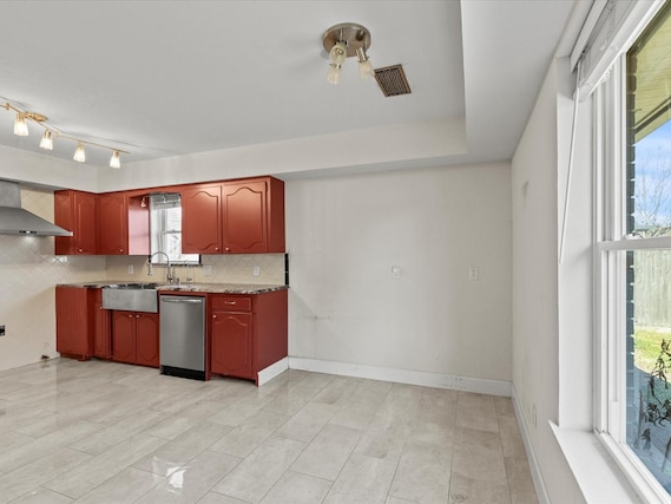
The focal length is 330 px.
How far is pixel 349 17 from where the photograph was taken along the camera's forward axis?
1691 mm

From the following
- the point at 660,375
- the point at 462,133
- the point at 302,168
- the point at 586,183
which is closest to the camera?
the point at 660,375

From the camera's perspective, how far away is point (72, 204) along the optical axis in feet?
14.1

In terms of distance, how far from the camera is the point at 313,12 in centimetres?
166

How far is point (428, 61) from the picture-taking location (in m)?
2.08

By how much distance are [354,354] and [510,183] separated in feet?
7.66

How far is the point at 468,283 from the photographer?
10.6 ft

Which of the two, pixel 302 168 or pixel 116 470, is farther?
pixel 302 168

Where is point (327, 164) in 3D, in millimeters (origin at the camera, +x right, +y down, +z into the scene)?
(-82, -874, 3332)

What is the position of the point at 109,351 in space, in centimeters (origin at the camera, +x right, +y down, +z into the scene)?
(-281, 123, 412)

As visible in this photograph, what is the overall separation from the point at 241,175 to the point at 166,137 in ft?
2.62

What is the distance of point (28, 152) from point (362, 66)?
4.15 m

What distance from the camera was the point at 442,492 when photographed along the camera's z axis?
72.4 inches

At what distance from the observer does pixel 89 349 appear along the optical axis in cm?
419

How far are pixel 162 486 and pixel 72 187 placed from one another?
3.96m

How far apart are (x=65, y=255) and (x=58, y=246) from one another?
144 mm

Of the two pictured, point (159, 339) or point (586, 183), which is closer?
point (586, 183)

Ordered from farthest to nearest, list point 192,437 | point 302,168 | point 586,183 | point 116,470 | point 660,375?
point 302,168 > point 192,437 > point 116,470 > point 586,183 > point 660,375

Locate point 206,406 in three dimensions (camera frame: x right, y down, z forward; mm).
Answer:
(-1127, 1355, 2916)

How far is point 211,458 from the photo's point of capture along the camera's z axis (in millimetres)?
2149

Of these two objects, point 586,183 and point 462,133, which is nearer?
point 586,183

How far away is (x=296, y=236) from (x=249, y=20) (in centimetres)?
244

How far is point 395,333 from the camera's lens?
11.4 ft
